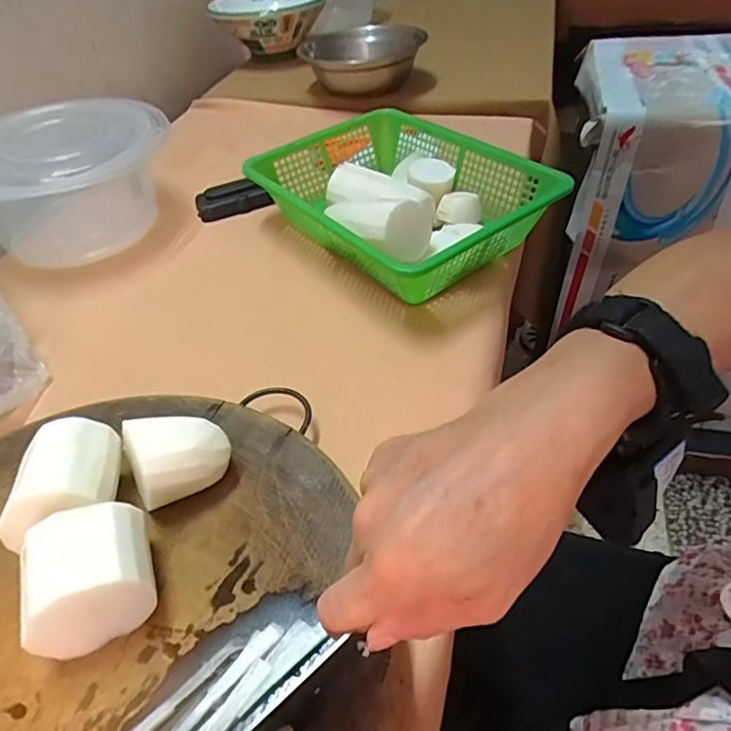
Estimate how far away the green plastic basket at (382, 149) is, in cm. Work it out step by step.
Endpoints: (243, 167), (573, 185)
Real size ≈ 36.9 cm
Size in pixels = sqrt((573 - 243)^2 + (185 - 167)^2) = 330 px
Focal length ≈ 540 px
Depth = focal length * real size / size in pixels = 540 * 36.9 / 330 = 60.4 cm
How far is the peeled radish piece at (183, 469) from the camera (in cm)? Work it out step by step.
Endpoints: (123, 450), (231, 450)
Real size ≈ 6.9 cm
Size in pixels = 231 - 123 = 108 px
Depth = focal length * real size / size in pixels = 540 * 6.9 / 108 = 34.5 cm
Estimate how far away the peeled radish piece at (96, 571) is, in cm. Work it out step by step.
Endpoints: (87, 505), (87, 654)
Real size ≈ 7.9 cm
Size in pixels = 654 - 505 = 149 px
Depth = focal length * real size / size in pixels = 540 * 7.9 / 149 = 28.6 cm
